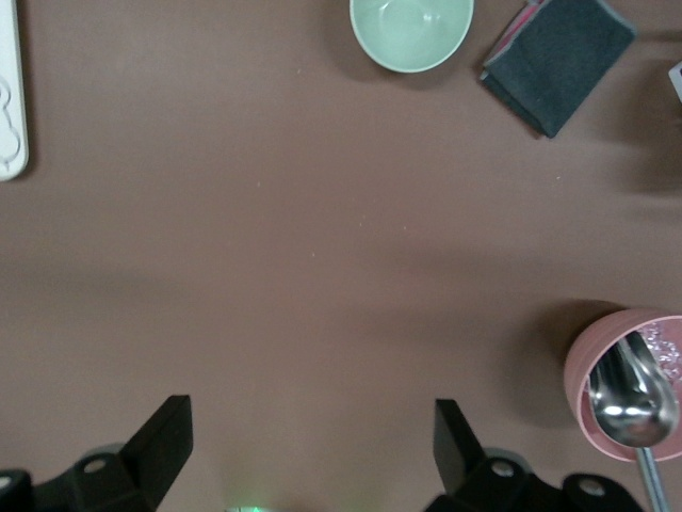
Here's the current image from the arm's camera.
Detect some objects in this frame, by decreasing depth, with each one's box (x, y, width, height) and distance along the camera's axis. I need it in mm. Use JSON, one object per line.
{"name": "metal spoon", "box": [589, 332, 91, 180], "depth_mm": 511}
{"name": "pink cup", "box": [564, 309, 118, 152], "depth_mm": 491}
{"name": "dark green folded cloth", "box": [481, 0, 155, 138], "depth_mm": 451}
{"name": "light green bowl", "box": [350, 0, 124, 73], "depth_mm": 446}

